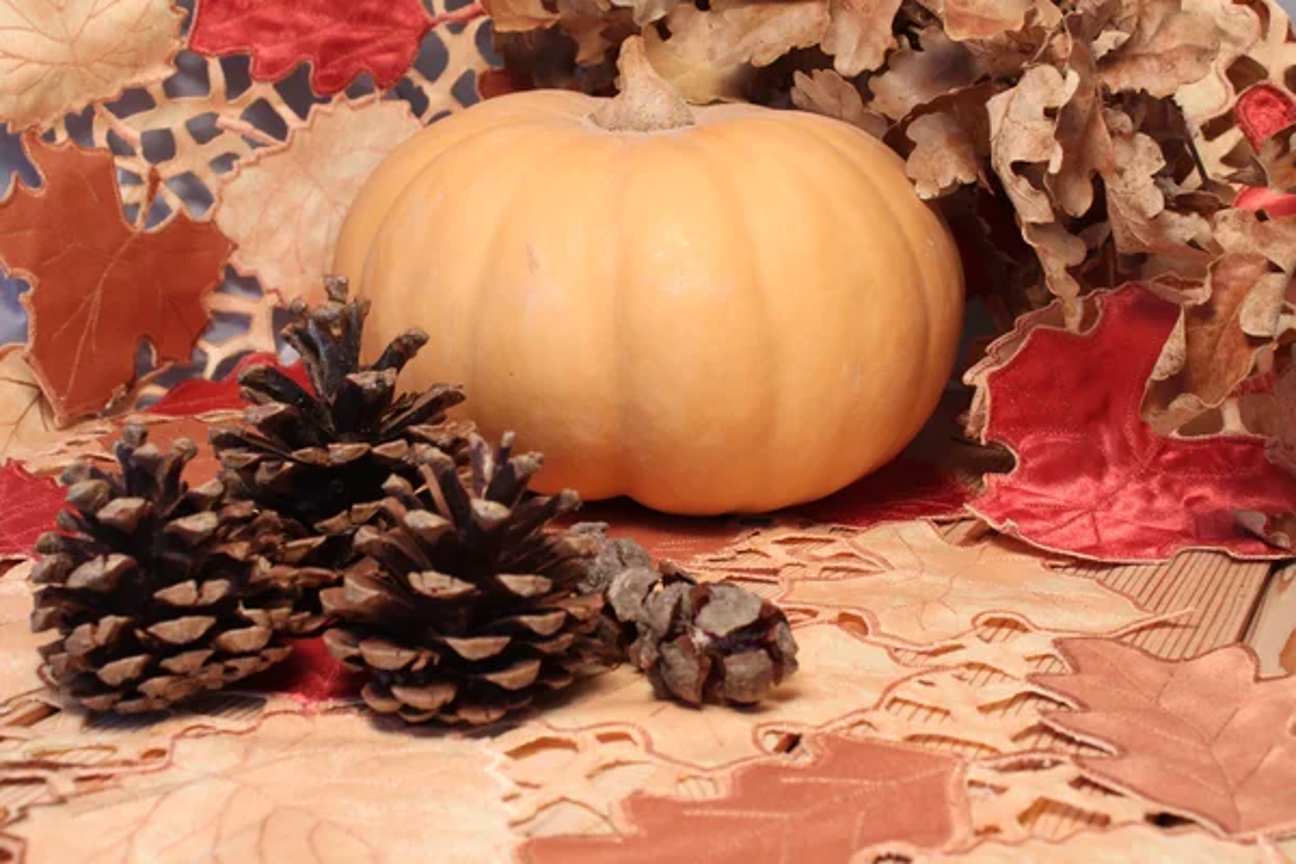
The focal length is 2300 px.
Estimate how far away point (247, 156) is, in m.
0.817
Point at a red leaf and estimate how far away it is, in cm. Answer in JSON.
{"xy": [217, 389], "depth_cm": 80.1}
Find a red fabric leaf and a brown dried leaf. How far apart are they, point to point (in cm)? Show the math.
Red fabric leaf: at (893, 495), depth ≈ 72.5 cm
Brown dried leaf: at (1078, 130), depth ≈ 67.0 cm
Offset across the image ≈ 11.8 cm
Depth offset = 72.5 - 67.0 = 5.5 cm
Distance = √(offset across the image² + depth offset²) = √(11.8² + 5.5²) = 13.0 cm
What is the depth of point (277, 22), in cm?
81.1
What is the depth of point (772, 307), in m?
0.659
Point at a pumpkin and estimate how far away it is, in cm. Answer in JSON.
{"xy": [664, 288], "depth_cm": 65.1}
